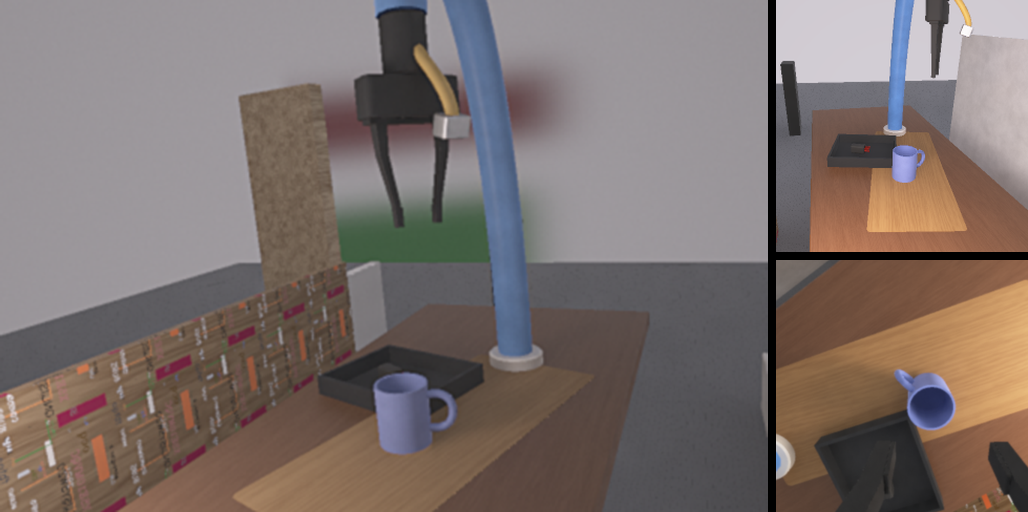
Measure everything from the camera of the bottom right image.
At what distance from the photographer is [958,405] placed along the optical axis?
0.41 m

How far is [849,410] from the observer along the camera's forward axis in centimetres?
41.8

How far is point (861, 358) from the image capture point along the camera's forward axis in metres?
0.39

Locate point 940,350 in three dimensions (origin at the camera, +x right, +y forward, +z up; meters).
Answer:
(0.067, 0.381, 0.060)

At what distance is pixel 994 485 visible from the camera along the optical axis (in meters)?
0.45

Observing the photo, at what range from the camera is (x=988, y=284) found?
35.0 cm

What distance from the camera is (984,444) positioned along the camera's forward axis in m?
0.43

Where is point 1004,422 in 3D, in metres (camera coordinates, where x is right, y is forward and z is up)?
(0.195, 0.412, -0.070)

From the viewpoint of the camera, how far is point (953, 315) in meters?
0.36

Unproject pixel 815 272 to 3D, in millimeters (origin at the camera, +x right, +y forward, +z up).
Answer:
(-372, 1018, 493)

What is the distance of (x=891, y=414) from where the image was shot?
0.42 metres

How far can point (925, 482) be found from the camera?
45.0 cm
